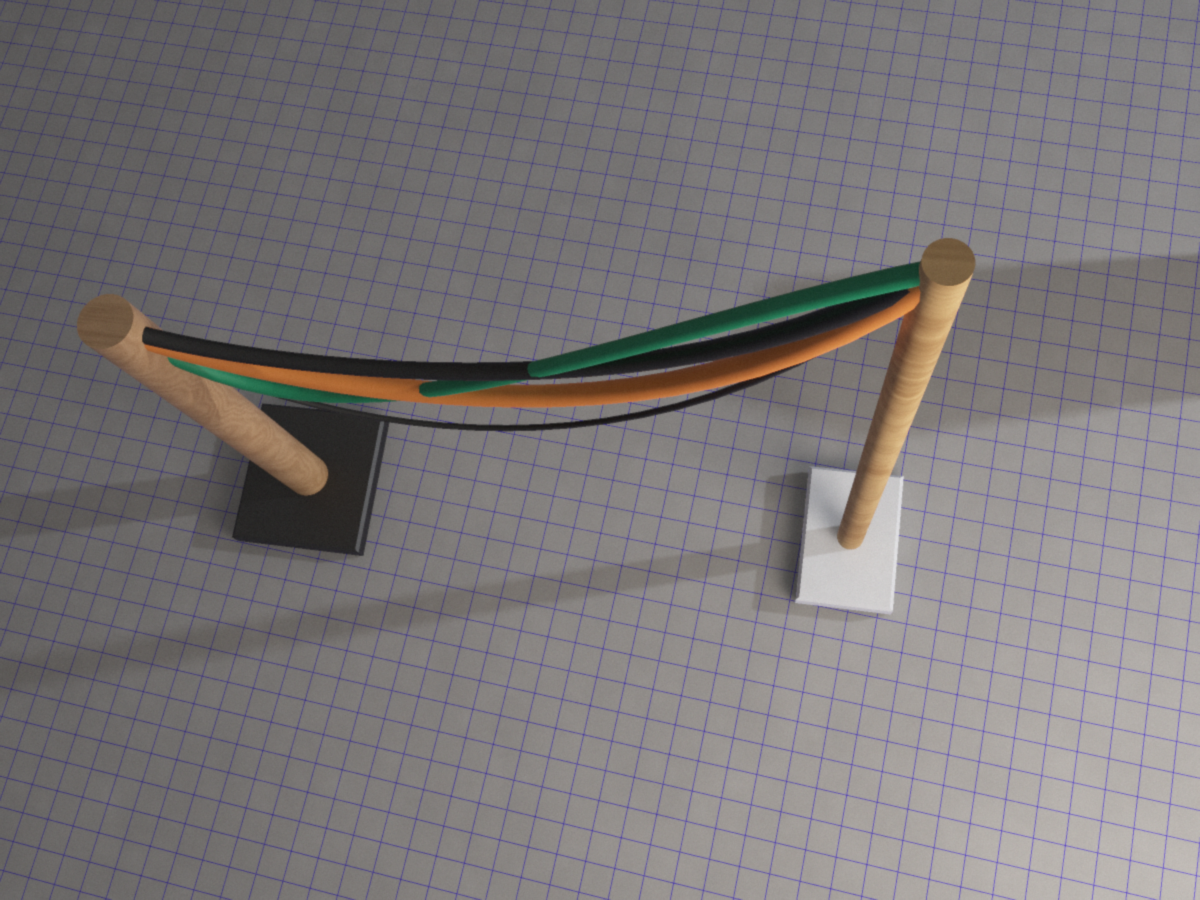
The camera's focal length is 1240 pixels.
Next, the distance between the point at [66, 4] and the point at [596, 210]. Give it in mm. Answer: It comes to 473 millimeters.
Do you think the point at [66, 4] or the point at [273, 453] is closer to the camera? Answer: Pretty sure it's the point at [273, 453].
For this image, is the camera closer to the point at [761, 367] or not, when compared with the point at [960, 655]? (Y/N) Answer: Y
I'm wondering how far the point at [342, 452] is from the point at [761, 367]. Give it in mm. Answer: I'd say 419 millimeters.
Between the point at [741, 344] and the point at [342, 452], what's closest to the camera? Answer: Pretty sure it's the point at [741, 344].
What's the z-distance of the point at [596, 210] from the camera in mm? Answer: Looks like 883 millimeters.
